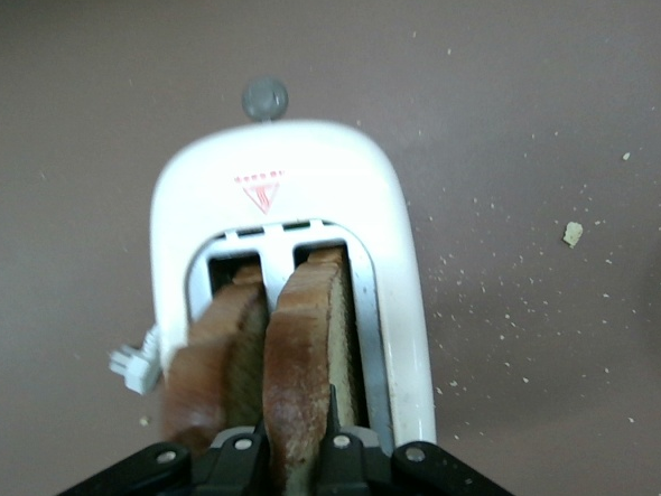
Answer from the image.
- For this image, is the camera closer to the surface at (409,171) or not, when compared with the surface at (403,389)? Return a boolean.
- false
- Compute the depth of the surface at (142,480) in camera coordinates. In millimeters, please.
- roughly 101 mm
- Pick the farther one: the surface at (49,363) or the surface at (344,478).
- the surface at (49,363)
